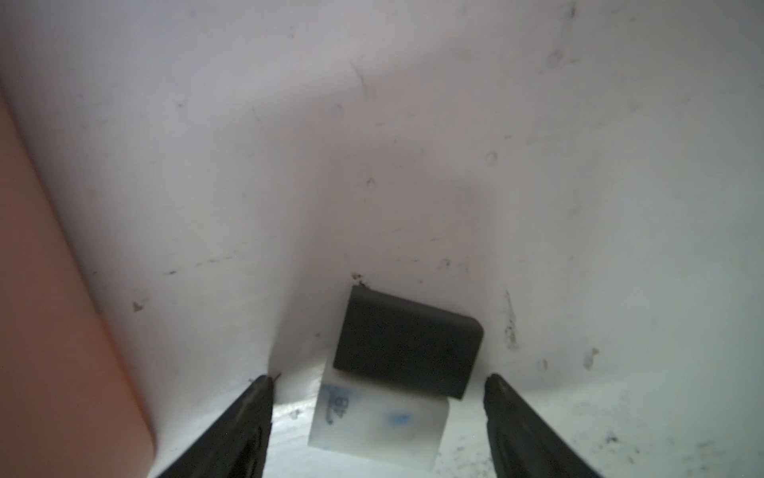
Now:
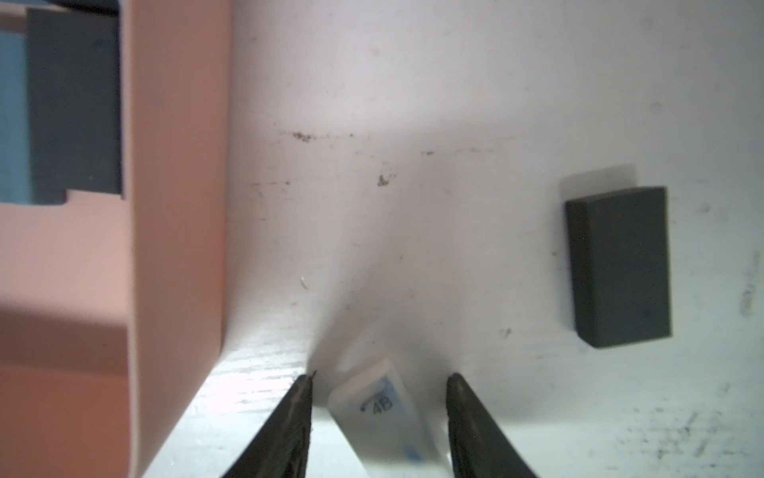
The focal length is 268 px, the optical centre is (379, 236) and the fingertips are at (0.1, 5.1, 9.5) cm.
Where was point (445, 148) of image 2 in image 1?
[187, 266]
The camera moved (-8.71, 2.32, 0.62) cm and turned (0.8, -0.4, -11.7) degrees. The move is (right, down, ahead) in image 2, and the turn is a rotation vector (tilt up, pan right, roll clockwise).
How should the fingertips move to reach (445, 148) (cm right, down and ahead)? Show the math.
Same point in image 1: (187, 266)
Lens distortion: small
With the camera's turn undone = (187, 266) rotated by (-0.8, 0.4, 11.7) degrees = (187, 230)
Disparity in x = 187 - 445 = -258 px
Pixels from centre = 187 - 379 = -192 px
Depth = (focal length · move right - pixels from centre · move ahead) / disparity = (268 · (-8.71) - (-192) · 0.62) / (-258) = (-2334.28 - (-119.04)) / (-258) = -2215.24 / (-258) = 8.6 cm
Right of the camera ≈ 2.1 cm
Down from the camera ≈ -2.6 cm
From the fingertips = (right, down, depth) - fingertips = (2.1, -2.6, 8.6) - (0.1, 5.1, 9.5) = (2.0, -7.7, -0.9) cm
If I closed now, would that point be between the fingertips? no
